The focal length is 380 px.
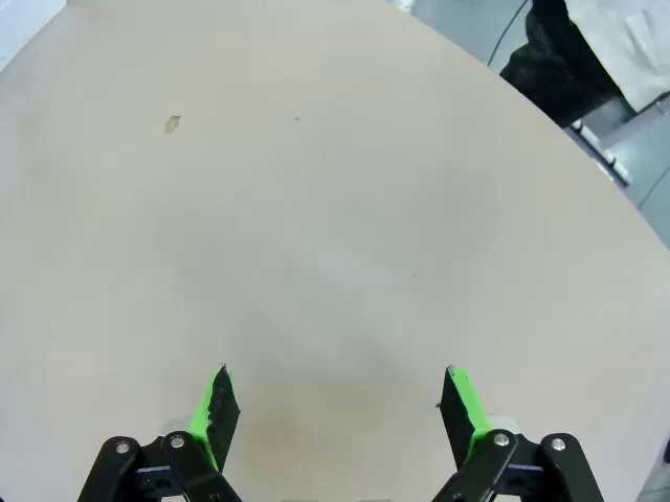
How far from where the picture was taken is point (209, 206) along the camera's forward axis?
0.835 feet

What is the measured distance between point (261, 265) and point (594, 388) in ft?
0.995

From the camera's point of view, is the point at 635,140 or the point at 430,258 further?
the point at 635,140

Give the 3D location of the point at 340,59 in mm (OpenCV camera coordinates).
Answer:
(3, -175, 293)

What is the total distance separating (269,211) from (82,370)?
0.178 meters

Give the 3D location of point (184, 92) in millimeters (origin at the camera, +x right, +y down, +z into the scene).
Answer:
(-122, -138, 267)

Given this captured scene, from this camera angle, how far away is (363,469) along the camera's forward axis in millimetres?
237

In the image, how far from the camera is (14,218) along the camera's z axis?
0.747 feet

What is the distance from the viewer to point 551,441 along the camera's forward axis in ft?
0.272

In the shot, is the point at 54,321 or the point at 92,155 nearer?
the point at 54,321

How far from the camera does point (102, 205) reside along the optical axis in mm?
242

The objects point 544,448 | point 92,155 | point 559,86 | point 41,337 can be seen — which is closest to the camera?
point 544,448

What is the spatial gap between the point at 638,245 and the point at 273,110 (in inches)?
14.99

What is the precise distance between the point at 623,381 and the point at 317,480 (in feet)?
0.967

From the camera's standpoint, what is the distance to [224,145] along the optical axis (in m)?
0.264

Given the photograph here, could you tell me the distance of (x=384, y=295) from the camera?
0.261m

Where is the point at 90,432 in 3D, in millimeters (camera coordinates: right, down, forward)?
(-175, 120, 212)

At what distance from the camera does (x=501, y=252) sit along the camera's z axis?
282mm

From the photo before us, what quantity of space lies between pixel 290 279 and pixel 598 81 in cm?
62.7

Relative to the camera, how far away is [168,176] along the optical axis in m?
0.254

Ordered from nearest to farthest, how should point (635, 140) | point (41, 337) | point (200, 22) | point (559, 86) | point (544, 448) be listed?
point (544, 448) → point (41, 337) → point (200, 22) → point (559, 86) → point (635, 140)

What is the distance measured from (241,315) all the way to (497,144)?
0.826 ft

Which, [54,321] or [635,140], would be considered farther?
[635,140]
